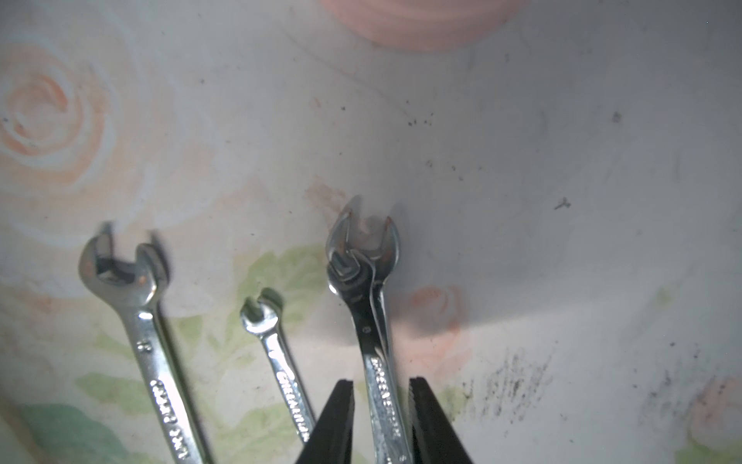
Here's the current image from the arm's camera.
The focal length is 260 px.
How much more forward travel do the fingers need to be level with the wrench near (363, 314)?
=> Something like 0.6in.
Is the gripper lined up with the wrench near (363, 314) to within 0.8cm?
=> No
